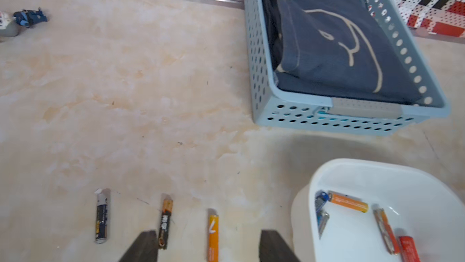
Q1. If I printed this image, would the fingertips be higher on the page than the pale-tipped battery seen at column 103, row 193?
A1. No

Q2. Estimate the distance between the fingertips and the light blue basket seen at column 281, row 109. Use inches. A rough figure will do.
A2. 8 inches

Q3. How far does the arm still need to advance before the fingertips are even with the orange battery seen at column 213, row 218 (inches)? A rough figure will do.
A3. 4 inches

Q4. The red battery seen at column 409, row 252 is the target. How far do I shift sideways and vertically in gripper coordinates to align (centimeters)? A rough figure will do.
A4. Right 22 centimeters and down 15 centimeters

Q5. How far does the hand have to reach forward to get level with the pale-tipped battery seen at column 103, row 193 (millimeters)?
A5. 119 millimeters

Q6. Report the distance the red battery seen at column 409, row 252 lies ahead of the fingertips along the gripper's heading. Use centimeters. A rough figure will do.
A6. 9 centimeters

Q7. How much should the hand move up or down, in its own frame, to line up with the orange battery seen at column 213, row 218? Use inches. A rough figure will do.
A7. Down 4 inches

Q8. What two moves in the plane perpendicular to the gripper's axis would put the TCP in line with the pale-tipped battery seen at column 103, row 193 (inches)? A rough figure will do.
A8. Left 4 inches and down 4 inches

